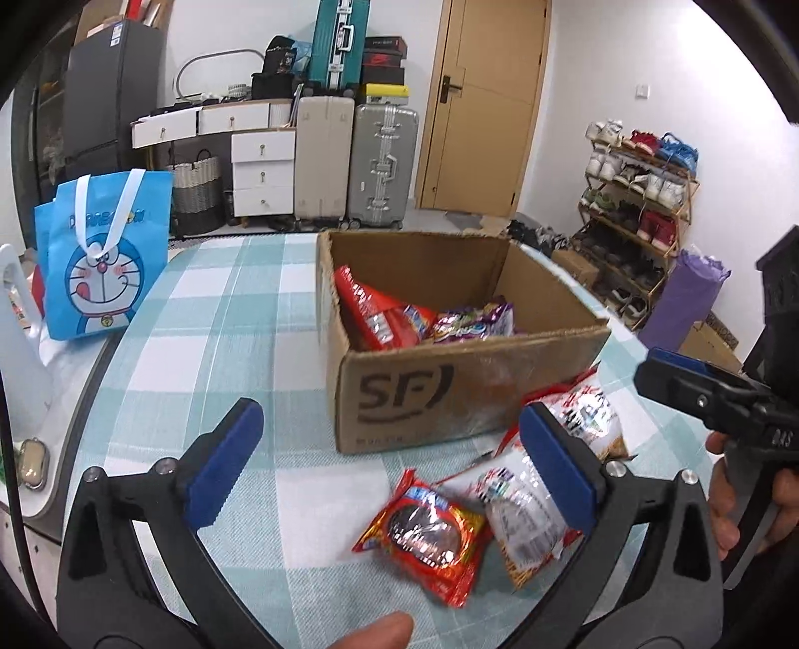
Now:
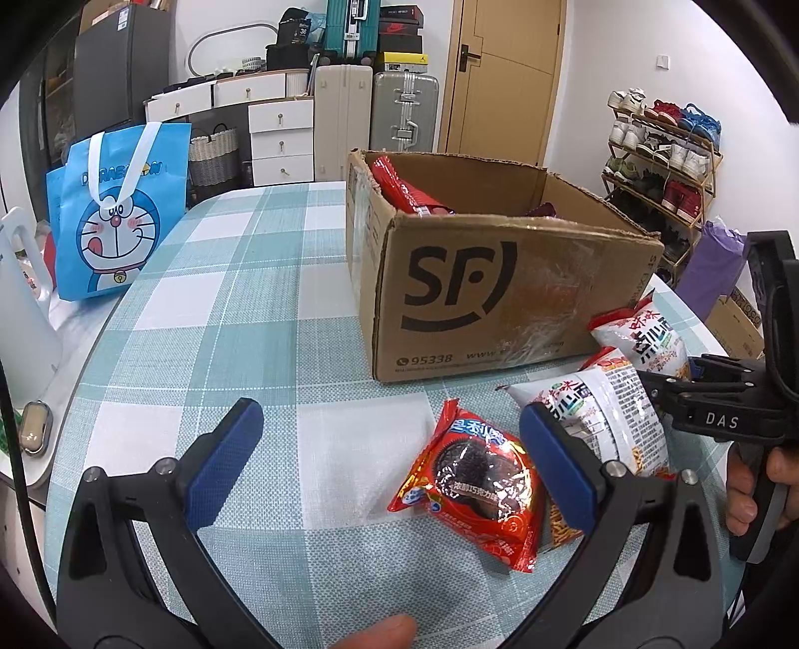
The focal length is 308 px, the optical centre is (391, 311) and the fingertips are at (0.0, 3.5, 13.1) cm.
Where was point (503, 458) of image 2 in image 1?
[445, 520]
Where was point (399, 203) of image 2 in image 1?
[355, 325]
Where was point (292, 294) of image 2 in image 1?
[268, 364]
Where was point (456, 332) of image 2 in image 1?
[405, 422]
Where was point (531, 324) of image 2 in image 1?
[473, 410]
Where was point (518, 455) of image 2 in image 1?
[457, 518]
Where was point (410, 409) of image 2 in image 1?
[370, 476]
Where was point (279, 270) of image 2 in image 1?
[256, 337]
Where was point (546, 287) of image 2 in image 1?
[484, 386]
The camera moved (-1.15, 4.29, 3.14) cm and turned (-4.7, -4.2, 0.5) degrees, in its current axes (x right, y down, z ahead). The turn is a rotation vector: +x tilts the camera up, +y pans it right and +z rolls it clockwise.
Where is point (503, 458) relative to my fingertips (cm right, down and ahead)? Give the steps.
Same point in image 1: (445, 520)
Lens distortion: too large to triangulate
Estimated depth ≈ 12.2 cm
Right of the camera ≈ 5.1 cm
Down from the camera ≈ 6.7 cm
Offset = (right, down, depth) - fingertips = (5.1, 6.7, 12.2) - (0.0, 3.5, 13.1) = (5.1, 3.2, -0.9) cm
Between the fingers? no
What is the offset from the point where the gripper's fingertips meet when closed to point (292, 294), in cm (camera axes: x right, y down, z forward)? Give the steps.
Same point in image 1: (268, 364)
Lens distortion: too large to triangulate
Estimated depth ≈ 25.0 cm
Right of the camera ≈ -8.3 cm
Down from the camera ≈ -1.4 cm
Offset = (right, down, depth) - fingertips = (-8.3, -1.4, 25.0) - (0.0, 3.5, 13.1) = (-8.3, -4.9, 11.9) cm
Between the fingers? no
